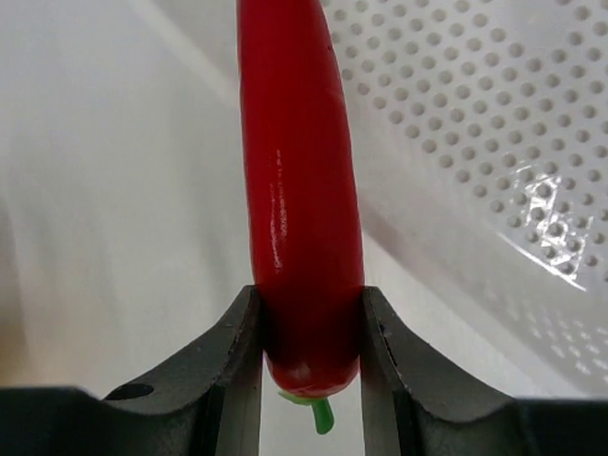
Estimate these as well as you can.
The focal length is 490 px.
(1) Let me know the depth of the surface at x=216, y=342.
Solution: About 10 centimetres
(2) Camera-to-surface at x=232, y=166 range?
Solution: About 29 centimetres
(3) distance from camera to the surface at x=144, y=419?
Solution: About 4 centimetres
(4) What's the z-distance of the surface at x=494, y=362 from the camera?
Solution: About 26 centimetres
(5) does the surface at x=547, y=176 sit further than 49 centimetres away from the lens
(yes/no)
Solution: No
